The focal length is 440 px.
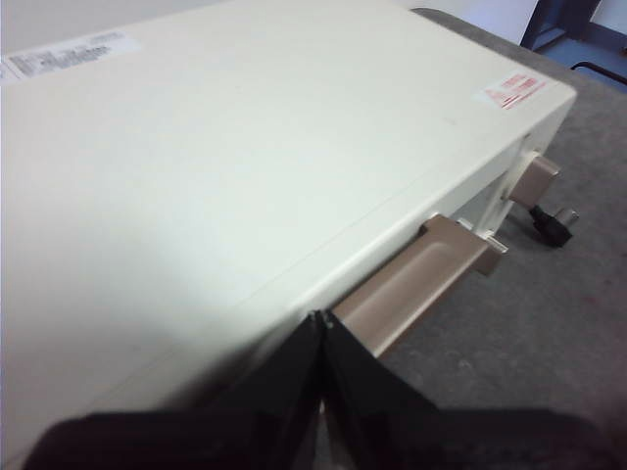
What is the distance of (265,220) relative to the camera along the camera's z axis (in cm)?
17.2

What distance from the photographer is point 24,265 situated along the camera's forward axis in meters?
0.15

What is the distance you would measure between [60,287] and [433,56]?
249 millimetres

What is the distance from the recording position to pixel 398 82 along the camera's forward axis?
0.848ft

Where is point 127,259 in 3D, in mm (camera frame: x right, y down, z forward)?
(-66, 8, 153)

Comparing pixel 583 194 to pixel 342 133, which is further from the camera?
pixel 583 194

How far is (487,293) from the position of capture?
422mm

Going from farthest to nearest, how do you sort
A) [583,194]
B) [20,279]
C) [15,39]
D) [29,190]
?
[583,194]
[15,39]
[29,190]
[20,279]

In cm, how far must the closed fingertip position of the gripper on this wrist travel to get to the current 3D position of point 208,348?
3.7

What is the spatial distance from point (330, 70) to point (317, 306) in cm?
15.8

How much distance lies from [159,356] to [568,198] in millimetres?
537

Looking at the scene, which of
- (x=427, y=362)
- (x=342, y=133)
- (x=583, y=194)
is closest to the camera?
(x=342, y=133)

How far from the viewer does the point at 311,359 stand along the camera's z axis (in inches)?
3.92

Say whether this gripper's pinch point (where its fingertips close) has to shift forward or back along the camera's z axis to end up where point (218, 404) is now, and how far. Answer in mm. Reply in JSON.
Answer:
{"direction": "back", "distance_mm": 43}

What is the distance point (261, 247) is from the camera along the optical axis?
162 millimetres

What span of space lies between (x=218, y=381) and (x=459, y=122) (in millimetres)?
177

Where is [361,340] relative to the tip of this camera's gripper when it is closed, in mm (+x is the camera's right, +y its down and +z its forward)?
(13, 7, 32)

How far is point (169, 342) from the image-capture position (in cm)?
13.4

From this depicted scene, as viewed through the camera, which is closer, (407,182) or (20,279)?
(20,279)

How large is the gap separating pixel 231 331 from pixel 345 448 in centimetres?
6.1

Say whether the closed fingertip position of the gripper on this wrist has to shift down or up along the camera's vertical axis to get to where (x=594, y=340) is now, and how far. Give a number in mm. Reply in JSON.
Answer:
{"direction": "down", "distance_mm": 64}

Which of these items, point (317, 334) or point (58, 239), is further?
point (58, 239)

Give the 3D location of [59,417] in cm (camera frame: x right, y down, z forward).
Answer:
(-6.9, 4.8, 11.8)

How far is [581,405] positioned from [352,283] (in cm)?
29.1

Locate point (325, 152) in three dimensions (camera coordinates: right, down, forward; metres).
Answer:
(0.002, -0.039, 0.206)

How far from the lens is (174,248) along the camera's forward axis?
15.8 centimetres

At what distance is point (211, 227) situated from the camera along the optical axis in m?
0.17
